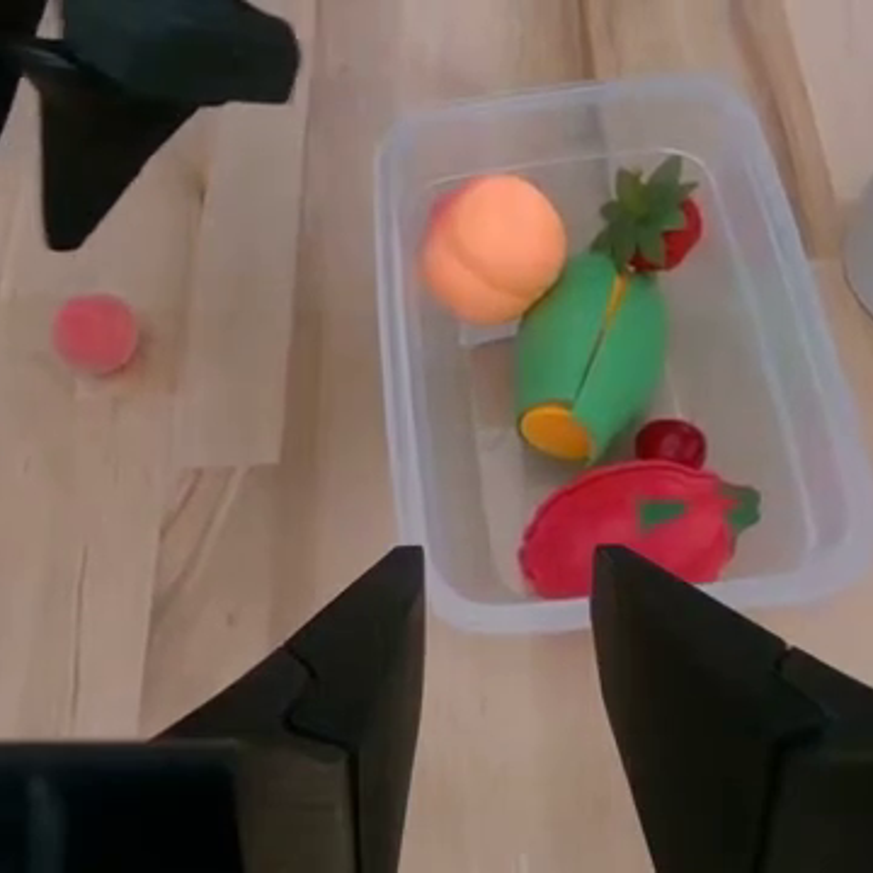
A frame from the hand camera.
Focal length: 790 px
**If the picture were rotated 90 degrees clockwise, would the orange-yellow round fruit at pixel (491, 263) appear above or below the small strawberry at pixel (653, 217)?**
Above.

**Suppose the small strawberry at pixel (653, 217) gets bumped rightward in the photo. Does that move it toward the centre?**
No.

